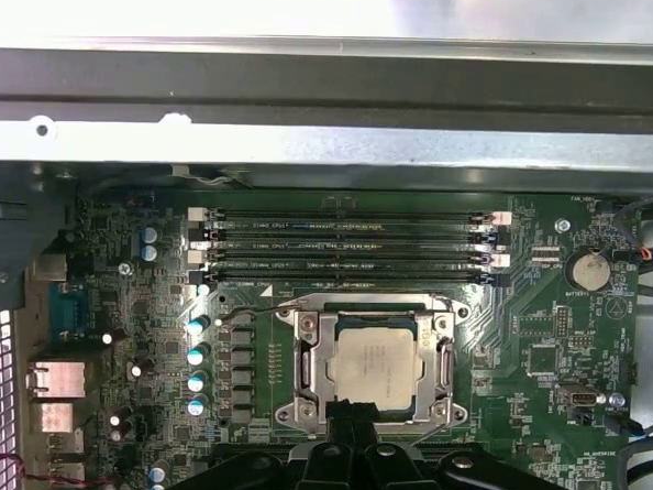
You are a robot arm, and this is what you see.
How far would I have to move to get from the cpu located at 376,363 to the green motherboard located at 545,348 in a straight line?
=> A string stretched from the cpu located at 376,363 to the green motherboard located at 545,348 would measure 95 mm.
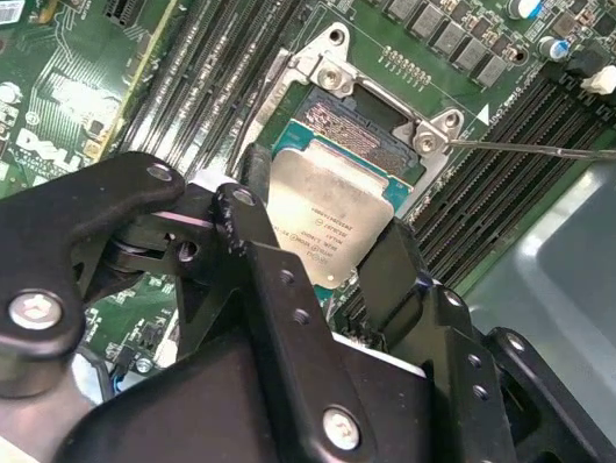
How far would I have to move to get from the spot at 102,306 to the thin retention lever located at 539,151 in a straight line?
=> A string stretched from the spot at 102,306 to the thin retention lever located at 539,151 would measure 205 mm.
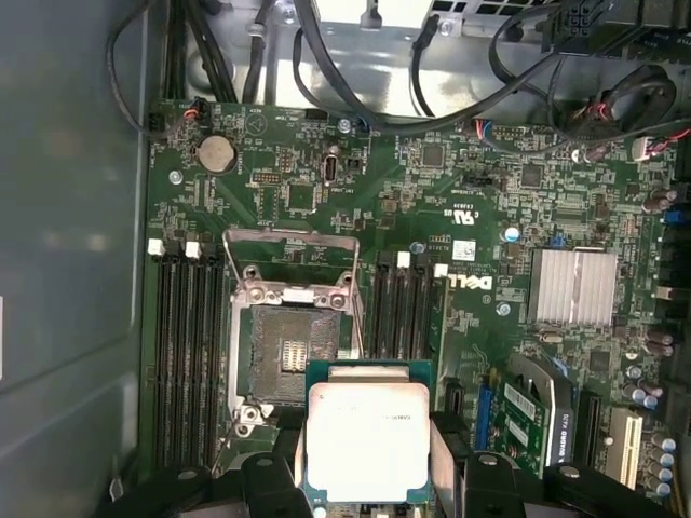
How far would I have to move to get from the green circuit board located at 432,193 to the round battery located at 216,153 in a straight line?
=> A string stretched from the green circuit board located at 432,193 to the round battery located at 216,153 would measure 125 mm.
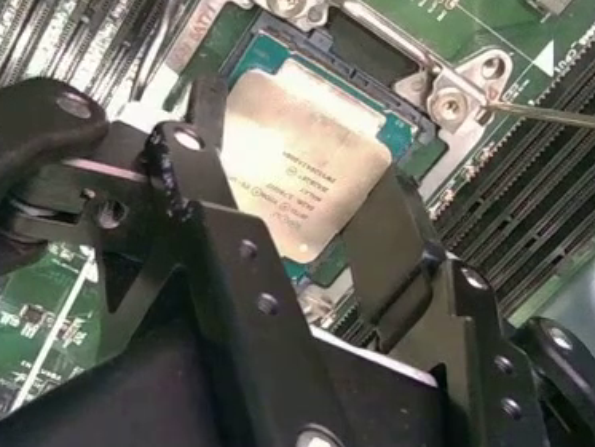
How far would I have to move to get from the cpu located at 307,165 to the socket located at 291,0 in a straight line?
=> A string stretched from the cpu located at 307,165 to the socket located at 291,0 would measure 37 mm.
